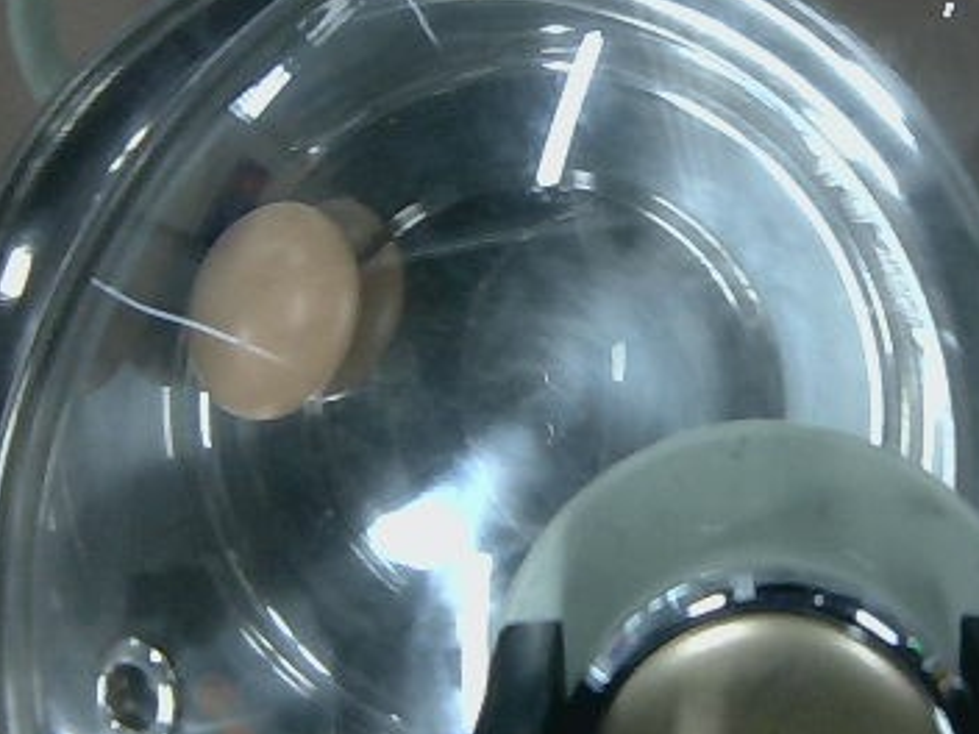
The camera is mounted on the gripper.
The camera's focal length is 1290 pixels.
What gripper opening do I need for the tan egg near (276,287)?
30 millimetres
